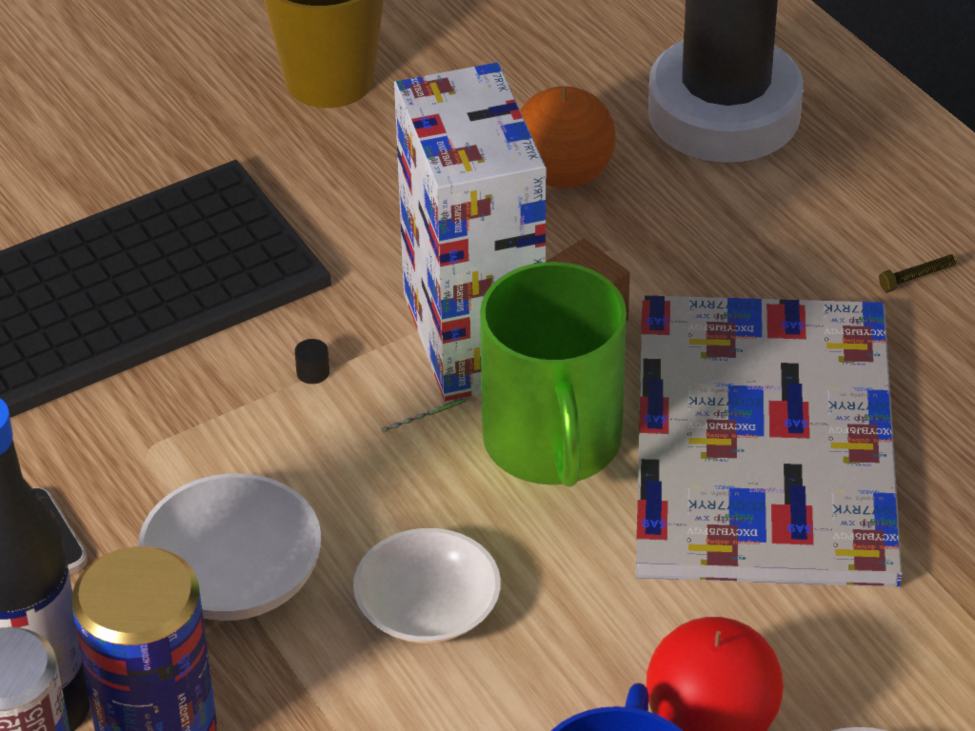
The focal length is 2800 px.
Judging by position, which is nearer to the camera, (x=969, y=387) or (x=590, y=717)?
(x=590, y=717)

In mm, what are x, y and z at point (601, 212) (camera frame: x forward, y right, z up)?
(1827, 74, 100)

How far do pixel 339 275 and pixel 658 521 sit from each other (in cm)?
29.7

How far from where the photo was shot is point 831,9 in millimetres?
3121

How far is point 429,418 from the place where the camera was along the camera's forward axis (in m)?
1.70

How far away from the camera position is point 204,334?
1.74m

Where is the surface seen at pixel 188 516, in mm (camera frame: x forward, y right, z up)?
(1624, -174, -88)

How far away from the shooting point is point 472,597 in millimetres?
1591

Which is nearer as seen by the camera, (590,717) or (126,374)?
(590,717)

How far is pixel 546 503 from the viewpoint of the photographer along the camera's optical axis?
1648mm

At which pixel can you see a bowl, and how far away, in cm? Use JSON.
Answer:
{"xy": [238, 541], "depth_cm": 162.4}

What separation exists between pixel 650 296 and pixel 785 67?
22.3 cm

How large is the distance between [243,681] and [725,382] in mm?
354

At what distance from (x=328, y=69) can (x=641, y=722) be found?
60.7 centimetres

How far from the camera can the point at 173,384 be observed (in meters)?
1.72

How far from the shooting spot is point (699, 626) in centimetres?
149.7

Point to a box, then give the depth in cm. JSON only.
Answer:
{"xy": [464, 208], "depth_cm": 159.9}

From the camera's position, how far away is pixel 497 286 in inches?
64.24

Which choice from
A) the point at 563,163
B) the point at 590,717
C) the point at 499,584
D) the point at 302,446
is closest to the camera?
the point at 590,717
